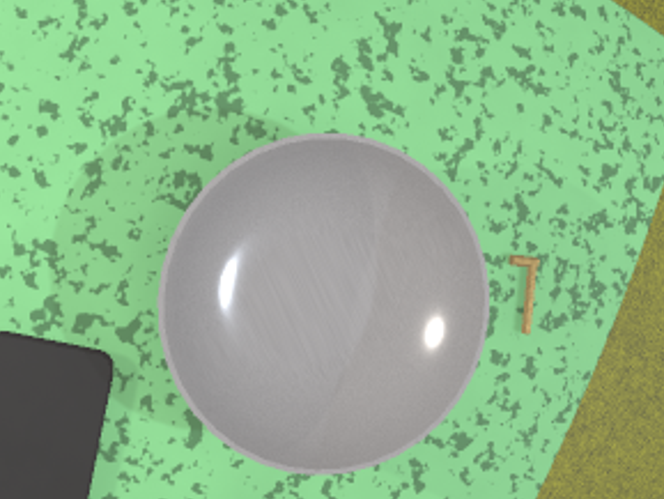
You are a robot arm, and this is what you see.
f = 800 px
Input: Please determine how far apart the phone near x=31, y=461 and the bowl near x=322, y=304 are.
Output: 18.6cm
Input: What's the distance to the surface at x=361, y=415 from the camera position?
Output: 44.1cm
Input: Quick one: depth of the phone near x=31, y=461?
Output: 40.7cm
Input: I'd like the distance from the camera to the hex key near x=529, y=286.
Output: 48.1cm
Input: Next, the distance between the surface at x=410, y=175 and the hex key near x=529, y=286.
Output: 11.4cm
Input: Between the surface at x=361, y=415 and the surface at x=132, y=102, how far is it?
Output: 21.4cm
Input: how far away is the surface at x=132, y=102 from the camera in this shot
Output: 42.3cm
